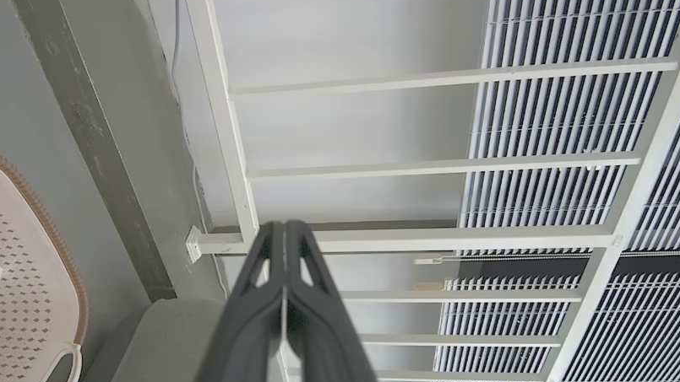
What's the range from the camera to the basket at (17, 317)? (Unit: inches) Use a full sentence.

The basket at (17, 317) appears at a camera distance of 17.7 inches.

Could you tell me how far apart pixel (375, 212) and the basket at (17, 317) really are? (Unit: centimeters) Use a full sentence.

The real-world distance between pixel (375, 212) and the basket at (17, 317) is approximately 86.4 centimeters.

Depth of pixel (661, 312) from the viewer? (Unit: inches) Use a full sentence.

From the viewpoint of this photo, pixel (661, 312) is 47.1 inches away.

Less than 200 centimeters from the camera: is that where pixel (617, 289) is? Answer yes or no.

yes

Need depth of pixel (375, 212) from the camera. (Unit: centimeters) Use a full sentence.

Pixel (375, 212) sits 115.0 centimeters from the camera.

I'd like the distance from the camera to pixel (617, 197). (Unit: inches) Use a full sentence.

Relative to the camera, pixel (617, 197) sits at a depth of 37.9 inches.

